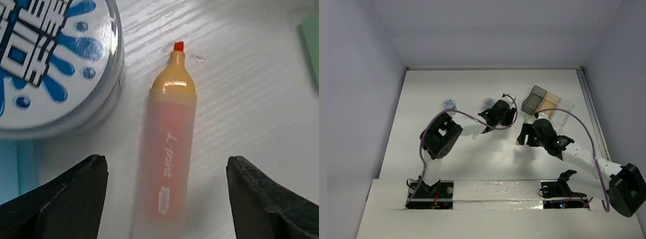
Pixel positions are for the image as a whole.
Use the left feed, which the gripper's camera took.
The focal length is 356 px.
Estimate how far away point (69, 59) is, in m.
0.107
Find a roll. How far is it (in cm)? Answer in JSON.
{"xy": [13, 33], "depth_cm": 10.5}
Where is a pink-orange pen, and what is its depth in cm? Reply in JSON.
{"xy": [163, 159], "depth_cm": 16.7}
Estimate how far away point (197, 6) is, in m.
0.185
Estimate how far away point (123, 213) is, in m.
0.176
